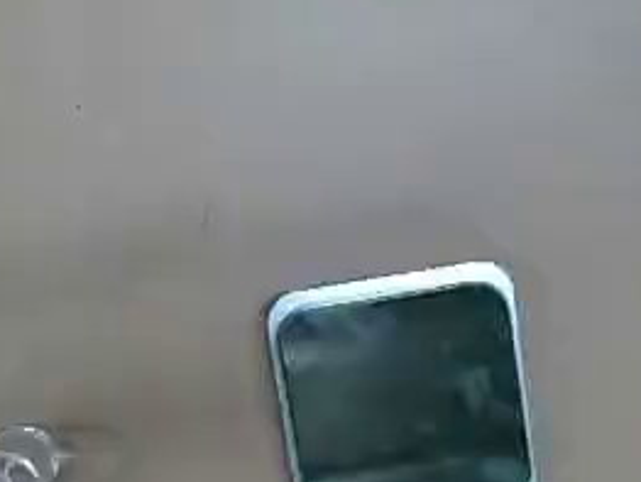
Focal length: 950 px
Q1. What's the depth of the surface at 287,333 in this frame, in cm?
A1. Estimated at 54.7 centimeters.

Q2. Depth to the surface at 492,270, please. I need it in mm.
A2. 550 millimeters or so.

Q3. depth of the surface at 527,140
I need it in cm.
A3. Looks like 56.8 centimeters.

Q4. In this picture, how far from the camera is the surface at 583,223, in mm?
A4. It's roughly 576 millimeters from the lens.

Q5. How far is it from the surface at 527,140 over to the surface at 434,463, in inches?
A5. Close to 7.8 inches.

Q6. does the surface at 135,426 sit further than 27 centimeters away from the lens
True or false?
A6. true

